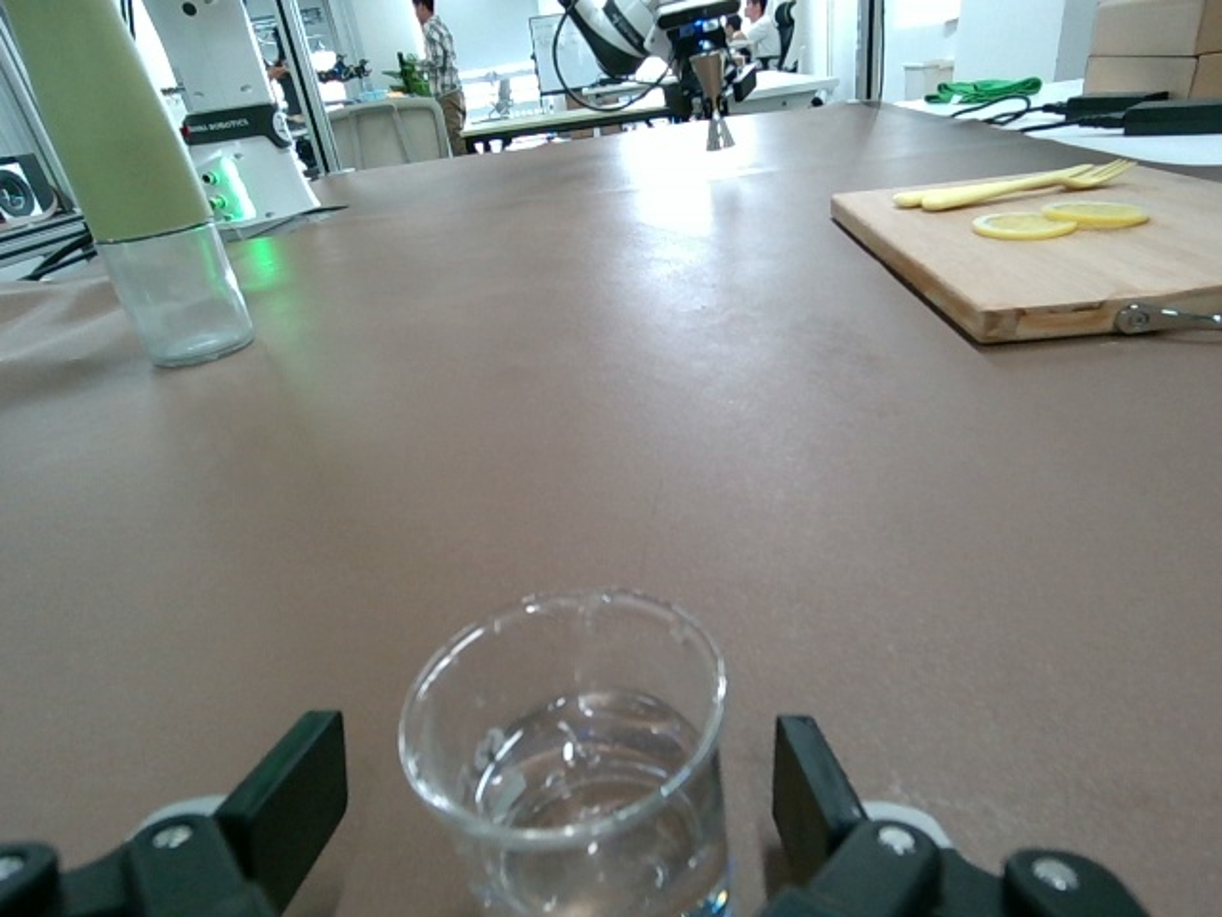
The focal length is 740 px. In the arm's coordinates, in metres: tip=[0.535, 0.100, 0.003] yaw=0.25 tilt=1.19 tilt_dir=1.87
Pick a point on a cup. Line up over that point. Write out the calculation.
Cup: pixel (562, 725)
Spot straight below the gripper: (571, 748)
Offset right in the picture ≈ -0.002 m
Offset up in the picture ≈ 0.007 m
Picture right, in the arm's axes = (cos(yaw), sin(yaw)) = (cos(0.25), sin(0.25)) = (0.969, 0.247)
Picture up, in the arm's axes = (-sin(yaw), cos(yaw)) = (-0.247, 0.969)
Move = offset right × picture right + offset up × picture up = -0.002 × (0.969, 0.247) + 0.007 × (-0.247, 0.969) = (-0.004, 0.006) m
Goal = tip + move = (0.535, 0.100) + (-0.004, 0.006) = (0.531, 0.106) m
Distance to move = √((-0.004)² + 0.006²) = 0.007 m
Lined up before moving (within 0.02 m)? 0.007 < 0.02, so yes
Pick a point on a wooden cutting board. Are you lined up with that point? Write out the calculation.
Wooden cutting board: pixel (1054, 287)
Spot straight below the gripper: (571, 748)
Offset right in the picture ≈ 0.230 m
Offset up in the picture ≈ 0.233 m
Picture right, in the arm's axes = (cos(yaw), sin(yaw)) = (cos(0.25), sin(0.25)) = (0.969, 0.247)
Picture up, in the arm's axes = (-sin(yaw), cos(yaw)) = (-0.247, 0.969)
Move = offset right × picture right + offset up × picture up = 0.230 × (0.969, 0.247) + 0.233 × (-0.247, 0.969) = (0.165, 0.283) m
Goal = tip + move = (0.535, 0.100) + (0.165, 0.283) = (0.700, 0.383) m
Distance to move = √(0.165² + 0.283²) = 0.328 m
Lined up (within 0.02 m)? 0.328 ≥ 0.02, so no
